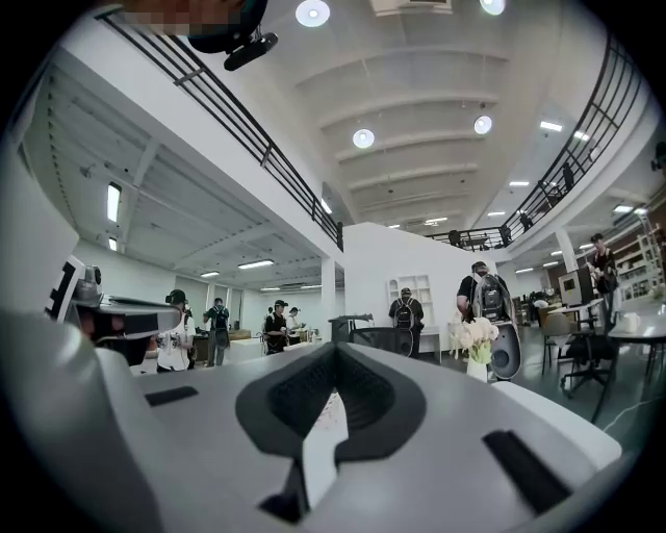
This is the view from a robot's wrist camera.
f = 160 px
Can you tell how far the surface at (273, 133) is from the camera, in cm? 244.9cm
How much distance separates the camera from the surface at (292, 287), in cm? 702.7cm
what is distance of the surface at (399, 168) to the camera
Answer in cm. 554.4cm
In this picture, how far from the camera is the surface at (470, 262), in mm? 3391mm
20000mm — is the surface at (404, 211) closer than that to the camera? yes
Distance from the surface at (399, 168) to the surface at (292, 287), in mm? 6893mm
